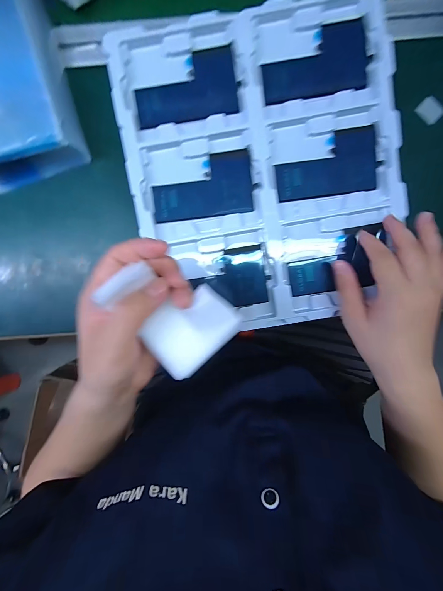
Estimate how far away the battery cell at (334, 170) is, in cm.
27.4
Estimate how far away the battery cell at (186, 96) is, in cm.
26.9
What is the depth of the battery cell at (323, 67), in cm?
26.5
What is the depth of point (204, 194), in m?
0.275
